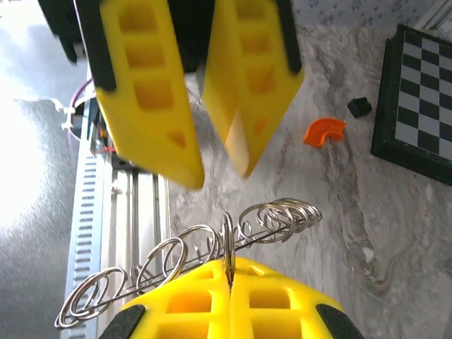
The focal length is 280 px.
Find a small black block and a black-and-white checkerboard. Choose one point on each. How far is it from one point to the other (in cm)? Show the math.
Small black block: pixel (360, 107), depth ≈ 52.4 cm
Black-and-white checkerboard: pixel (424, 109), depth ≈ 51.3 cm
Difference across the image ≈ 11.6 cm
Depth difference = 52.4 - 51.3 = 1.1 cm
Distance = √(difference across the image² + depth difference²) = √(11.6² + 1.1²) = 11.7 cm
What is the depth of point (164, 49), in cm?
8.2
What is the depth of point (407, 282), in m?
0.40
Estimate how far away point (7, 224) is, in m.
0.36
